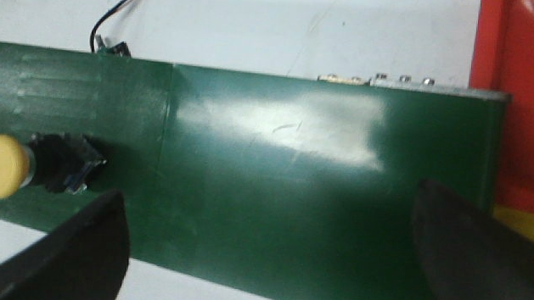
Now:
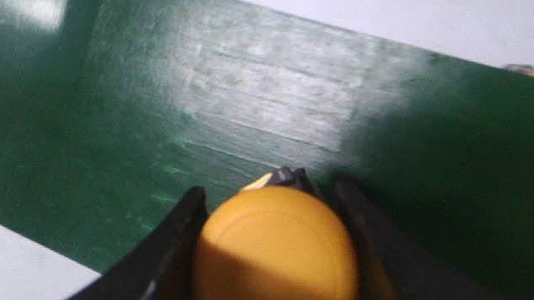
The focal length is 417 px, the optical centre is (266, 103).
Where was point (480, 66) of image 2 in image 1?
[299, 81]
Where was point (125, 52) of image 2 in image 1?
[92, 107]
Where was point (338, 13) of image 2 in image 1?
[238, 55]
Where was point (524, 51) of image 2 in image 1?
[358, 62]
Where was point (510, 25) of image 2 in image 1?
[347, 46]
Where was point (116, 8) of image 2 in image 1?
[82, 79]
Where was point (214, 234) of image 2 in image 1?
moved
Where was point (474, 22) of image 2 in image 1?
[324, 48]
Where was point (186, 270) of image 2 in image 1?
on the gripper
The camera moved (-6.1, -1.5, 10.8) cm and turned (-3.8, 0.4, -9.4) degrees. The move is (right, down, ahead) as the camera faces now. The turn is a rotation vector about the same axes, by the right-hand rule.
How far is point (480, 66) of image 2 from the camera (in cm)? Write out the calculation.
Match in image 1: (299, 81)
Lens distortion: small
With the camera's turn undone = (299, 81) rotated by (3.8, -0.4, 9.4) degrees = (302, 59)
Shift in x = 302 - 480 = -178 px
Pixels from centre = 302 - 266 = 36 px
Depth = (focal length * move right - pixels from centre * move ahead) / shift = (417 * (-6.1) - 36 * 10.8) / (-178) = (-2543.7 - 388.8) / (-178) = -2932.5 / (-178) = 16.5 cm
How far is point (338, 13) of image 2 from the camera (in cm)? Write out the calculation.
Match in image 1: (238, 55)
Lens distortion: small
With the camera's turn undone = (238, 55) rotated by (3.8, -0.4, 9.4) degrees = (245, 23)
Shift in x = 245 - 338 = -93 px
Pixels from centre = 245 - 266 = -21 px
Depth = (focal length * move right - pixels from centre * move ahead) / shift = (417 * (-6.1) - (-21) * 10.8) / (-93) = (-2543.7 - (-226.8)) / (-93) = -2316.9 / (-93) = 24.9 cm
